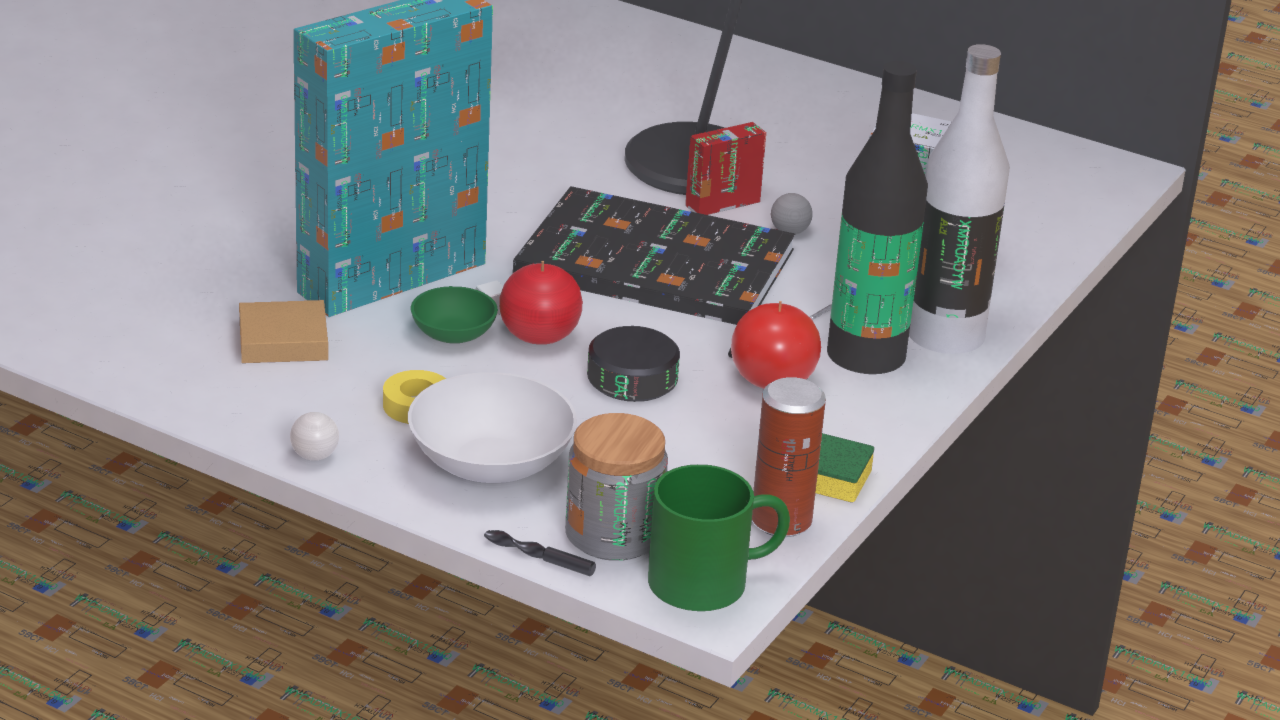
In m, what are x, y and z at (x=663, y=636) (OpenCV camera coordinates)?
(0.019, 0.225, 2.184)

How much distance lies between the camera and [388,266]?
258.5 centimetres

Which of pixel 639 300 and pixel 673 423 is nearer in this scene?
pixel 673 423

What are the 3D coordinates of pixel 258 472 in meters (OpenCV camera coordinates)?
(-0.333, 0.098, 2.348)

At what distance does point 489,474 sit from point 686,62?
915mm

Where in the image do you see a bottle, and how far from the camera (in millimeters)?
[880, 238], 2457 millimeters

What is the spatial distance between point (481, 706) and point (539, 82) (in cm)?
78.4

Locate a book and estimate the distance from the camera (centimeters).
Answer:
(659,254), 266.8 centimeters

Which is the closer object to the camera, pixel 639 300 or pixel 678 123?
pixel 639 300

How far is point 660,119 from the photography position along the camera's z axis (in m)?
2.96

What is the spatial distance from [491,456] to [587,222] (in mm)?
414

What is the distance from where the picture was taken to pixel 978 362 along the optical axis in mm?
2563

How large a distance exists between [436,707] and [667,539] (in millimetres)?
1158

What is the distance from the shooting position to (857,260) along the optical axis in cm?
247.7

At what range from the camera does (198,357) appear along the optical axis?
2494 millimetres

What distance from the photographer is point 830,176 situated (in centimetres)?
286.7

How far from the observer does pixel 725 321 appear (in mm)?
2599

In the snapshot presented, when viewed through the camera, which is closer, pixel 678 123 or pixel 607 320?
pixel 607 320

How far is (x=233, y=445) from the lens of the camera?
93.49 inches
